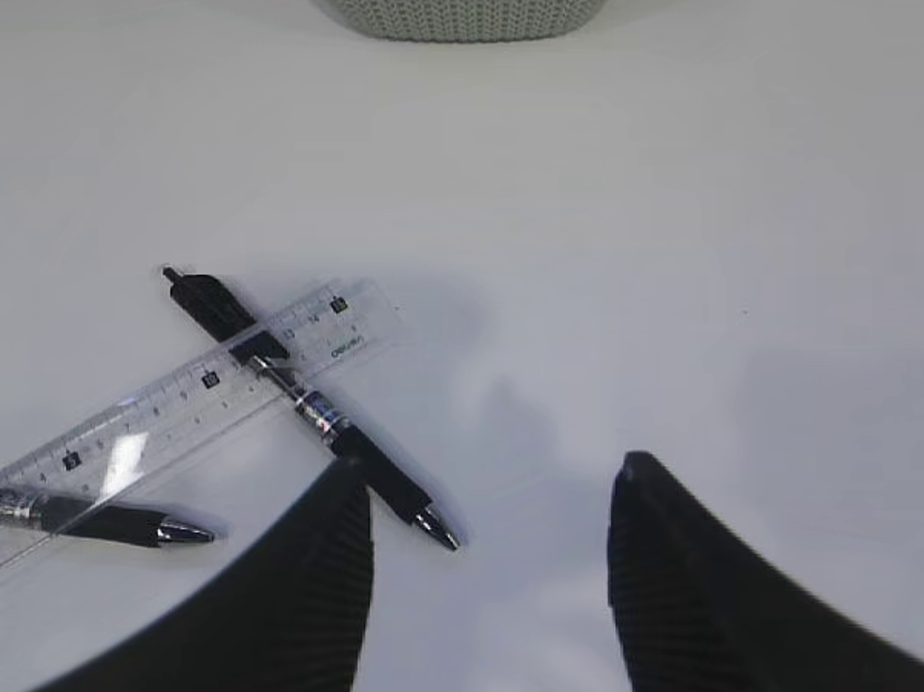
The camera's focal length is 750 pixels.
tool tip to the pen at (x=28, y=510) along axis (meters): 0.101
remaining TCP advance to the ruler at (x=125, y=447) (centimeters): 11.6
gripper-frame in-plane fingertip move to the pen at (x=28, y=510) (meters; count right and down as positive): -0.145, 0.083
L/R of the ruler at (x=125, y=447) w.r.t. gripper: left
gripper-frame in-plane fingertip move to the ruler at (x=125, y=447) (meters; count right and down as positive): -0.118, 0.070
